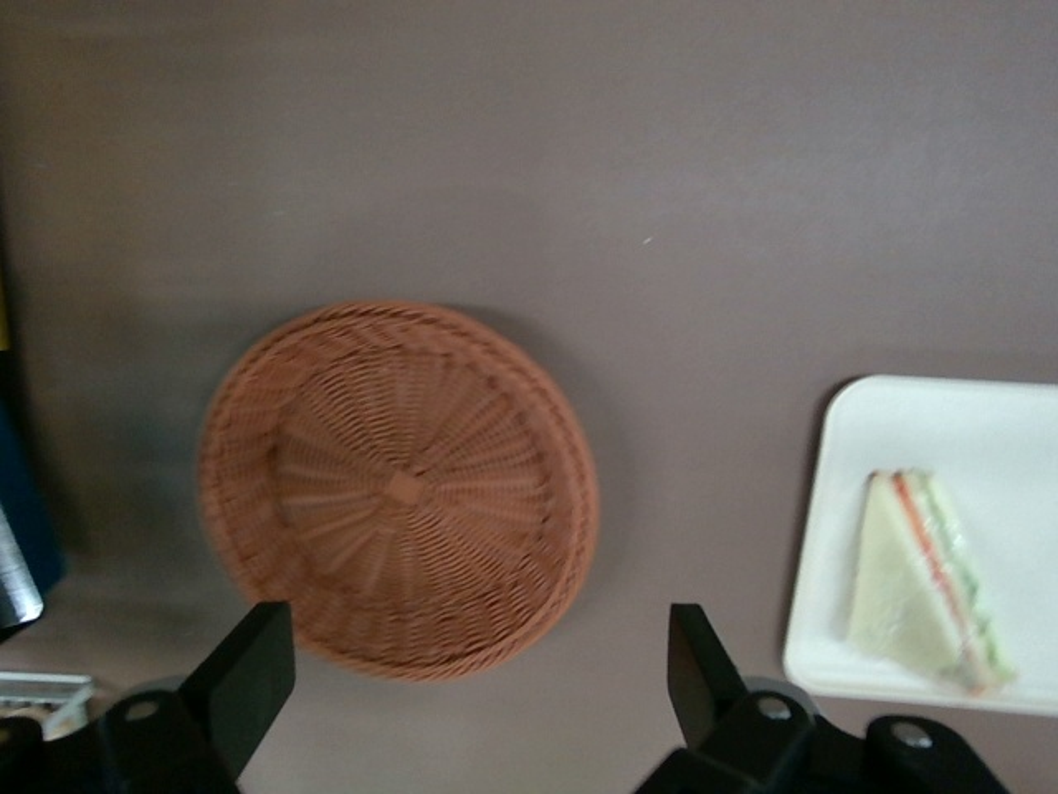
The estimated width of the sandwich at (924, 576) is 94 mm.
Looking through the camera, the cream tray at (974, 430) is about 466 mm away.
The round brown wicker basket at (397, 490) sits 502 mm from the camera.
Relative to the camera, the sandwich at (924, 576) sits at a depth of 497 mm.
